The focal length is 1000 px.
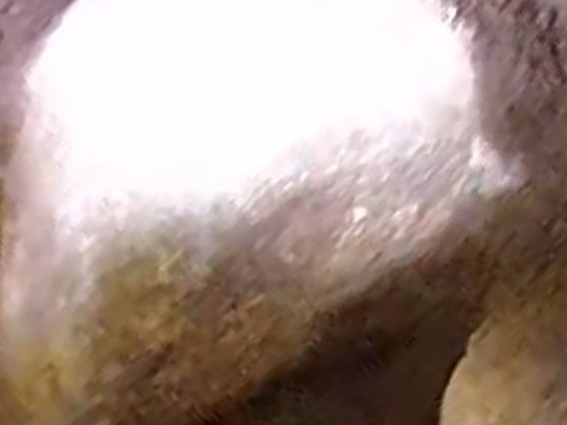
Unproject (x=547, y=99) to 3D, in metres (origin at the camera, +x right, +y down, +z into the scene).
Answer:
(0.127, -0.054, 0.473)

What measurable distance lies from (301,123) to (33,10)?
0.269 m

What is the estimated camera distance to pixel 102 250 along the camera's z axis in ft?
1.527

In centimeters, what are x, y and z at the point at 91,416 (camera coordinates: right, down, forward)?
(-9.5, 10.1, 50.0)

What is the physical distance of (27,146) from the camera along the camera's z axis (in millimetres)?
532

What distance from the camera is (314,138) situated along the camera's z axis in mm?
418

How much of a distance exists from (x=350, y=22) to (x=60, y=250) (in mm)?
180

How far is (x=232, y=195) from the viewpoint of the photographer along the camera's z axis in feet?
1.388

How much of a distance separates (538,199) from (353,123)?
0.114m

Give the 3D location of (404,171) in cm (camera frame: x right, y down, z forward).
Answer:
(5.4, -1.8, 44.0)

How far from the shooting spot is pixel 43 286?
498mm

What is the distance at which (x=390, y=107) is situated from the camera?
427 millimetres

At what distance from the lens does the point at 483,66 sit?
448 millimetres

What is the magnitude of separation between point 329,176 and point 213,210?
0.170ft

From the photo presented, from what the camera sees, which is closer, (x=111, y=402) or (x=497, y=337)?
(x=497, y=337)

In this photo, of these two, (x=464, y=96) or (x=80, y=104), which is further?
(x=80, y=104)

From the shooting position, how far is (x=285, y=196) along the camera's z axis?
1.398ft

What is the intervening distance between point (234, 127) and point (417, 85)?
82 millimetres

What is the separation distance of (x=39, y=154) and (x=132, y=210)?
9.4 cm

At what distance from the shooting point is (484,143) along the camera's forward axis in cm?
44.8

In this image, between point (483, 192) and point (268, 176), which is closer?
point (268, 176)
